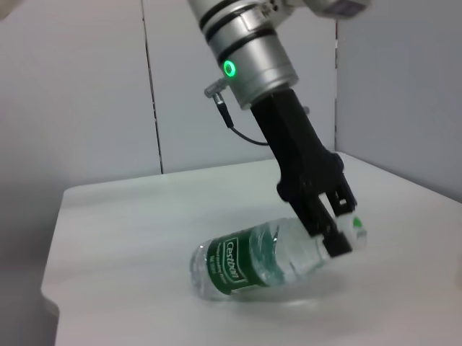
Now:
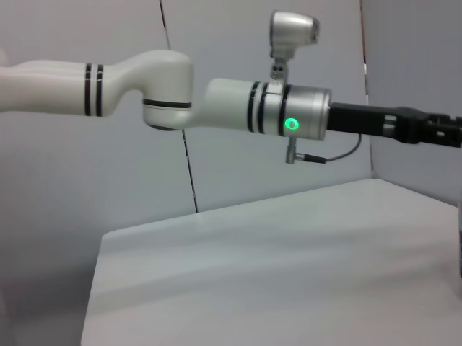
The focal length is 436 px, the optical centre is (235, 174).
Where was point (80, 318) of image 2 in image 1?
[39, 272]
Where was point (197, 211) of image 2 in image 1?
[162, 172]
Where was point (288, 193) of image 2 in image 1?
[253, 160]
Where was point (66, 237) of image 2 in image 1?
[26, 190]
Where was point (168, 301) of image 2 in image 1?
[130, 254]
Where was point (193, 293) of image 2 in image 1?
[155, 248]
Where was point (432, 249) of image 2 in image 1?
[384, 216]
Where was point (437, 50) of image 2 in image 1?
[405, 28]
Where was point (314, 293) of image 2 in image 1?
hidden
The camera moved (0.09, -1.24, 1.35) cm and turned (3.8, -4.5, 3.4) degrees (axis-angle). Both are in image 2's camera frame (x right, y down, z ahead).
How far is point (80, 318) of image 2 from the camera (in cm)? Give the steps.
In image 1: (39, 272)
Lens distortion: small
Corrected for the turn = (39, 272) rotated by (-3.8, 4.5, -3.4) degrees = (83, 310)
Parallax in y = 310 - 318 = -8 px, too small to triangulate
Depth by eye ≈ 91.1 cm
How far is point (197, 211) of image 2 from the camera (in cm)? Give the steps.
In image 1: (162, 172)
Lens distortion: small
Corrected for the turn = (162, 172) rotated by (-3.8, 4.5, -3.4) degrees = (198, 204)
Parallax in y = 204 - 211 = -7 px, too small to triangulate
Depth by eye ≈ 92.7 cm
